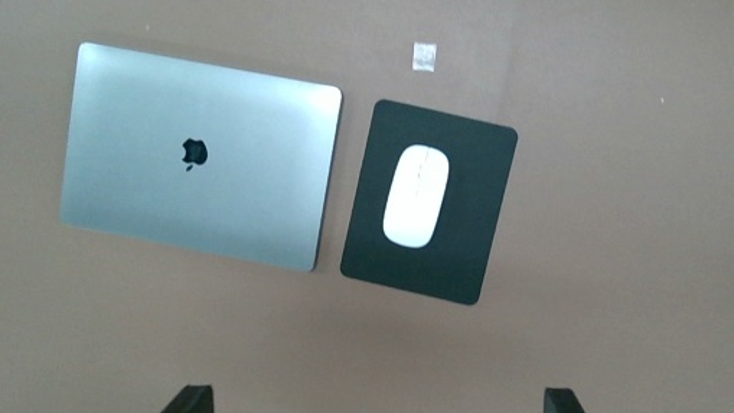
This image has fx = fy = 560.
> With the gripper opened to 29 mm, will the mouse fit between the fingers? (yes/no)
no
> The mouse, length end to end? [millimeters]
roughly 118 mm
